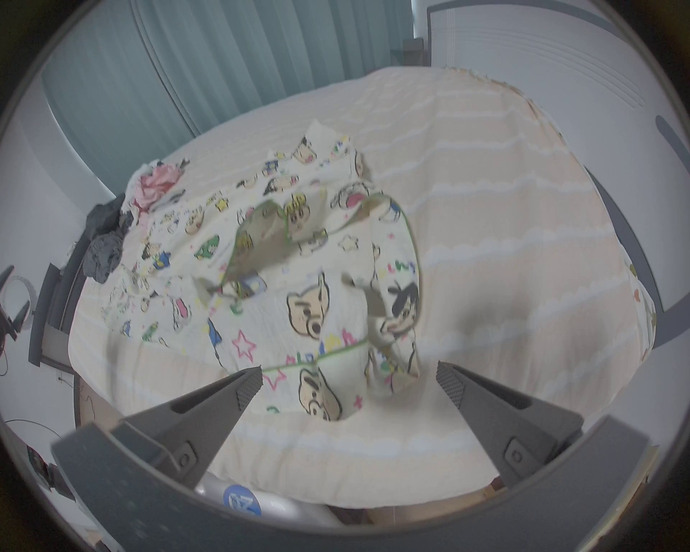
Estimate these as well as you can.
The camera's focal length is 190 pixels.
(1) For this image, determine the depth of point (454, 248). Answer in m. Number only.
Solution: 0.159
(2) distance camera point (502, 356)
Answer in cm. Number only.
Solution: 11.6
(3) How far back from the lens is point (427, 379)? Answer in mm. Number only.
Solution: 125
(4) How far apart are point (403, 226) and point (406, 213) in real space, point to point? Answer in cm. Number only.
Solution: 4.0
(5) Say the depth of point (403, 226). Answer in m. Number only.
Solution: 0.174
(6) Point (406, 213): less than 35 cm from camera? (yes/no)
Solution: yes
